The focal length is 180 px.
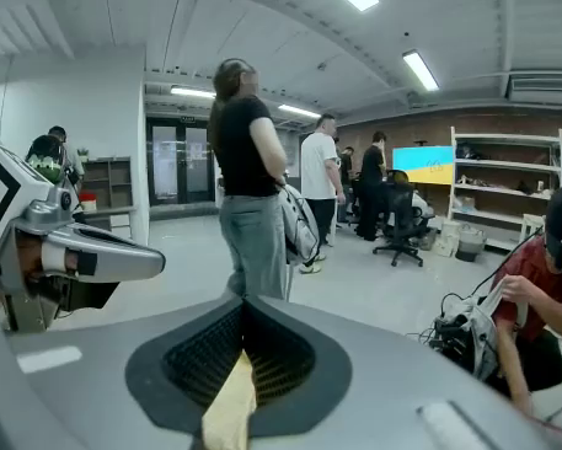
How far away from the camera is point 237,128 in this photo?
63.4 centimetres

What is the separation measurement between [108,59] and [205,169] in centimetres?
398.2

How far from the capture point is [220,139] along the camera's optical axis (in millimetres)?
669

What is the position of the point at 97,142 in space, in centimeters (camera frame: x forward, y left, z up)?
(150.7, 230.6, 103.5)

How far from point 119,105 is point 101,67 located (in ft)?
2.292

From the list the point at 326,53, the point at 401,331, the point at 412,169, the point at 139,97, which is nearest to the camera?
the point at 401,331

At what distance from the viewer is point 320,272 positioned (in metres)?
2.228

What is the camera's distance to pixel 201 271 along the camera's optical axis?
2.045m

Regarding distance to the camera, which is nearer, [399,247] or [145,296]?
[145,296]

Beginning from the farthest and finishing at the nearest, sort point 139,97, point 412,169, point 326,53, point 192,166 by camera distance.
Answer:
1. point 192,166
2. point 412,169
3. point 326,53
4. point 139,97

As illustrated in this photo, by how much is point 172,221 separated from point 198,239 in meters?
1.622

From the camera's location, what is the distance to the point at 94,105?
1.341 m

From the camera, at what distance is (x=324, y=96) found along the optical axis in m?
3.906

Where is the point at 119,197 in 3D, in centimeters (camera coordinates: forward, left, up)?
(170.1, 192.9, 30.2)

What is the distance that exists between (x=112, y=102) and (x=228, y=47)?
6.143 feet

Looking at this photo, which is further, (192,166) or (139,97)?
(192,166)

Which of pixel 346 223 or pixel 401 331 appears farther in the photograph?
pixel 346 223

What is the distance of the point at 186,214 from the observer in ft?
15.356

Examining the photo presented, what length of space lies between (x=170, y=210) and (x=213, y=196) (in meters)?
1.451

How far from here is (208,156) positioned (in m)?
5.126

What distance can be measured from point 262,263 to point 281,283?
144mm

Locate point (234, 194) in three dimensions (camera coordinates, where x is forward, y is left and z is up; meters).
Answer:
(0.772, 0.200, 0.130)

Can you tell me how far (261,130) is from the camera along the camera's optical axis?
62.1 centimetres
